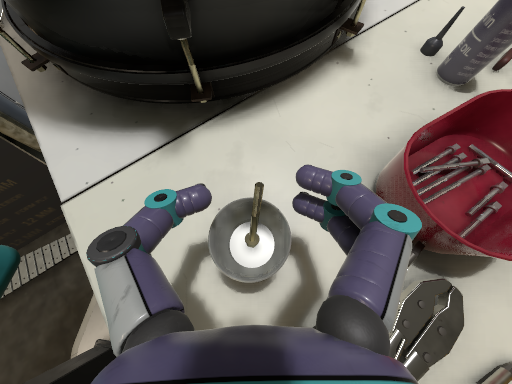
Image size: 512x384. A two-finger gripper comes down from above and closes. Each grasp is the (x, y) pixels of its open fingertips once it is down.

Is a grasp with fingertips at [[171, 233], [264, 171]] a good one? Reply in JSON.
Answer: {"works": false, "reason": "slips"}

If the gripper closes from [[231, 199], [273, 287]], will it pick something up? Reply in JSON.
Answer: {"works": true}

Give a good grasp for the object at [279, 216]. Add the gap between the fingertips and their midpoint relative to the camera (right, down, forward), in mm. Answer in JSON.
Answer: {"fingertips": [[200, 258], [298, 222]], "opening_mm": 78, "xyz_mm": [-4, 36, 141]}

